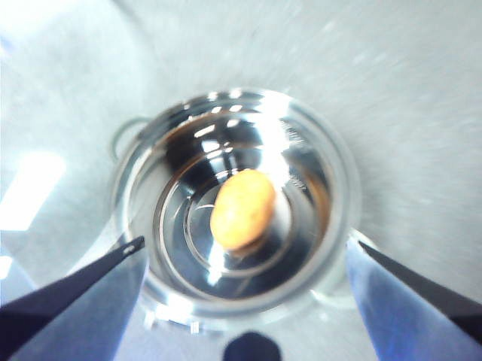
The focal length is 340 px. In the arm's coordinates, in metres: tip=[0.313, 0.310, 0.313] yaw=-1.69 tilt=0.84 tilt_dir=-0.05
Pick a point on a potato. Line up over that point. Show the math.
Potato: at (242, 210)
Spot straight below the gripper: (258, 301)
Error right in the image ≈ -0.016 m
Error up in the image ≈ 0.088 m
Image right, in the arm's axes = (cos(yaw), sin(yaw)) = (cos(-1.69), sin(-1.69)) = (-0.119, -0.993)
Image up, in the arm's axes = (-sin(yaw), cos(yaw)) = (0.993, -0.119)
Move = error right × image right + error up × image up = -0.016 × (-0.119, -0.993) + 0.088 × (0.993, -0.119) = (0.089, 0.005) m
Goal = tip + move = (0.313, 0.310) + (0.089, 0.005) = (0.402, 0.315) m
Distance to move = √(0.089² + 0.005²) = 0.089 m
Lined up to begin with (within 0.02 m)? 0.089 ≥ 0.02, so no
